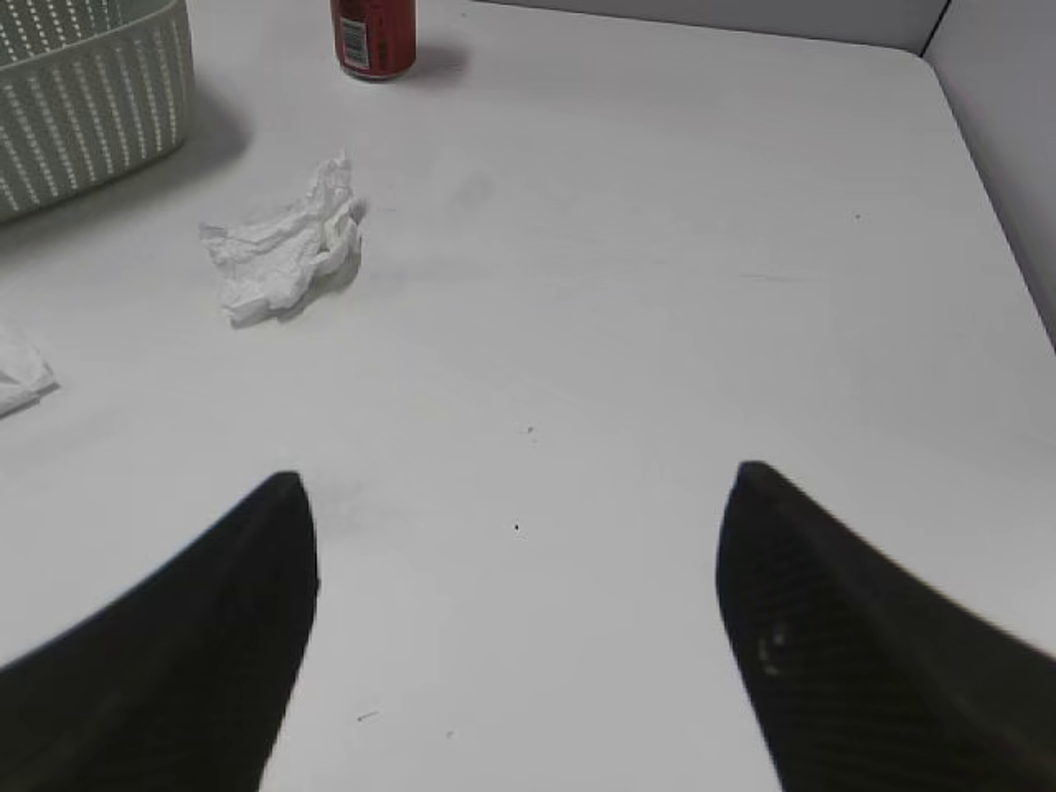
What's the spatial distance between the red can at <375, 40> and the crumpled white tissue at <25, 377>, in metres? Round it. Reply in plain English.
Between the red can at <375, 40> and the crumpled white tissue at <25, 377>, the distance is 0.31 metres.
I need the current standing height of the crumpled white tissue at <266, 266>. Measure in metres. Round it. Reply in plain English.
As it sits, the crumpled white tissue at <266, 266> is 0.02 metres tall.
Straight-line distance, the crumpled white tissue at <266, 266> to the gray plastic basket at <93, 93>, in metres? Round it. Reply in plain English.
The gray plastic basket at <93, 93> lies at a distance from the crumpled white tissue at <266, 266> of about 0.13 metres.
